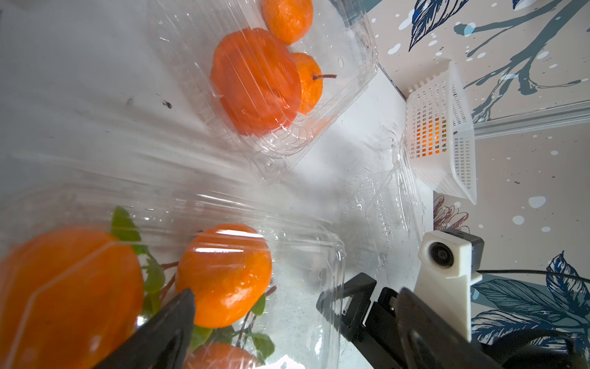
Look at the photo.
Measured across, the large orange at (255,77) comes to 2.5 inches.
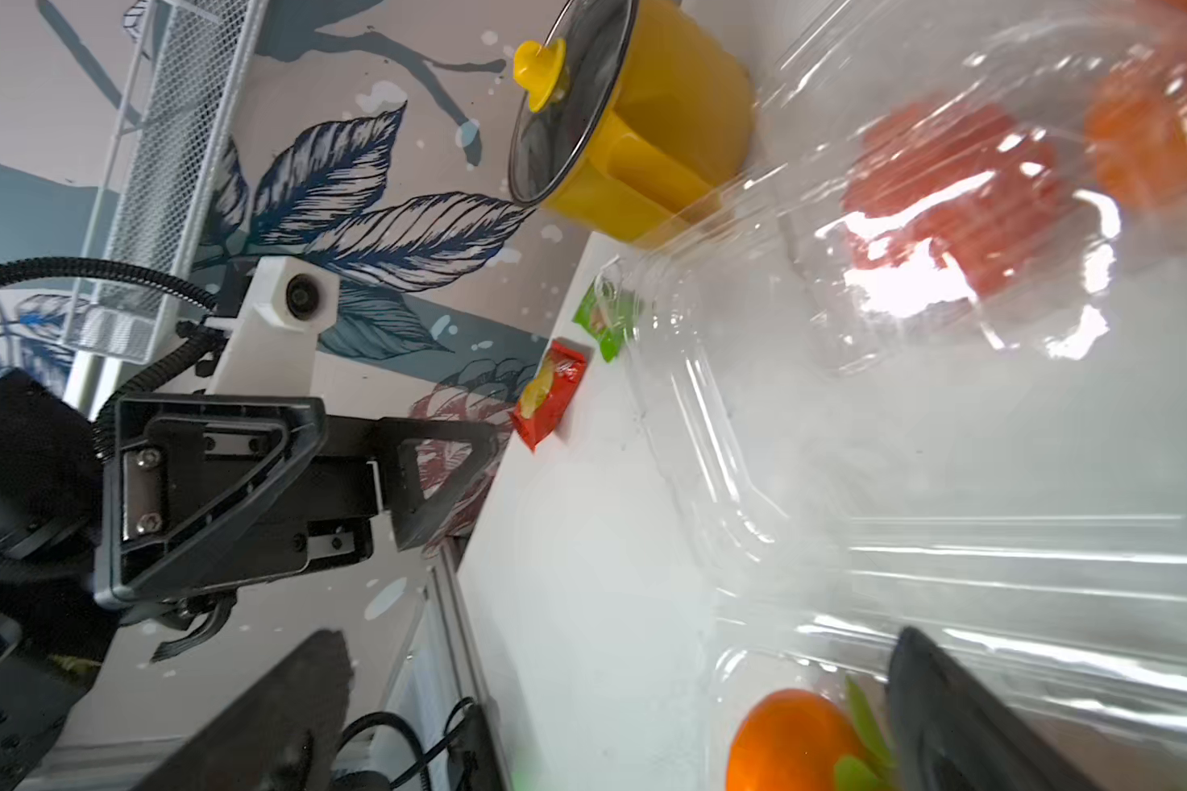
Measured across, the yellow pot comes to 6.5 inches.
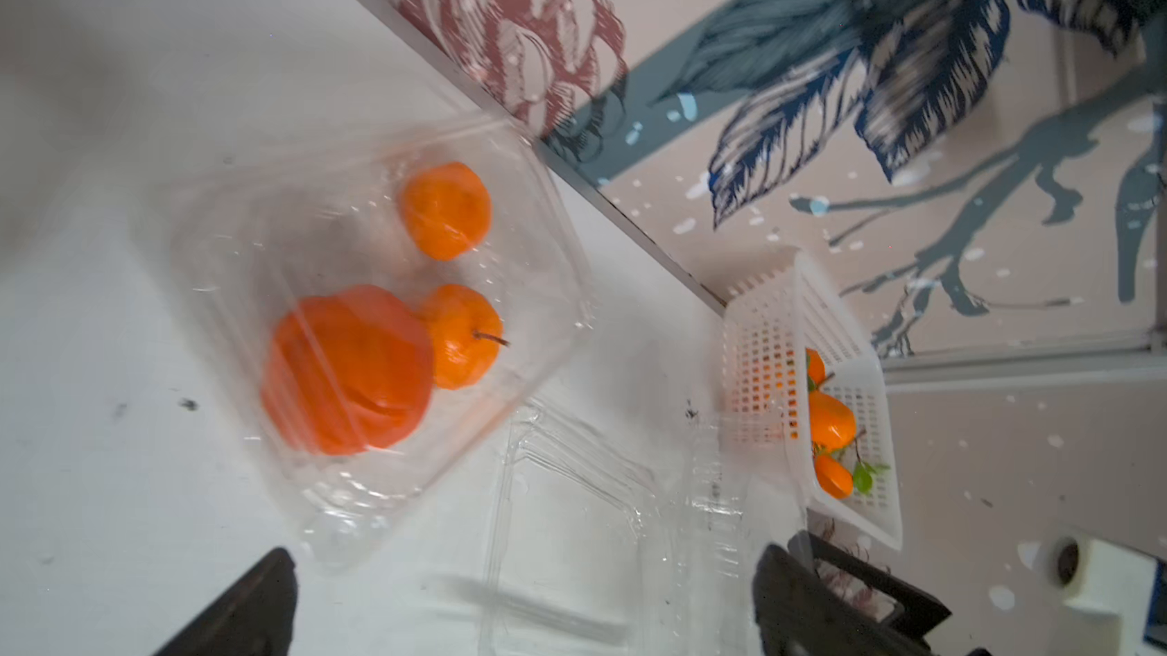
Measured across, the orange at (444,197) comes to 2.2 inches.
